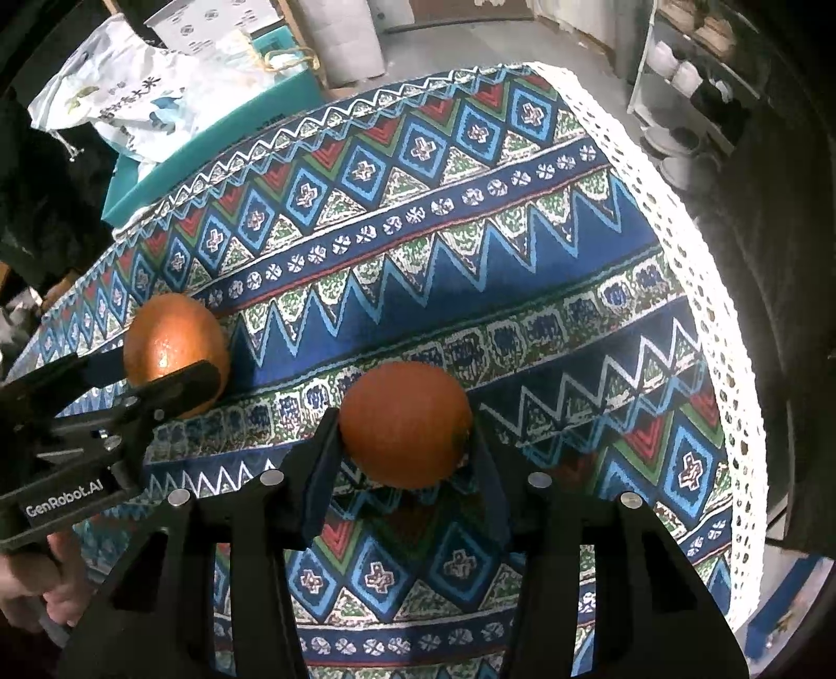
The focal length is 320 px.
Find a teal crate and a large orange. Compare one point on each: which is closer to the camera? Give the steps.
Teal crate: at (297, 93), depth ~ 27.7 cm
Large orange: at (405, 418), depth ~ 9.9 cm
Compare the depths: 9.9 < 27.7
Answer: large orange
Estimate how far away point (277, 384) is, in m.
0.153
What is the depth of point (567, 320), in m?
0.122
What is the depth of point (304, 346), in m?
0.156
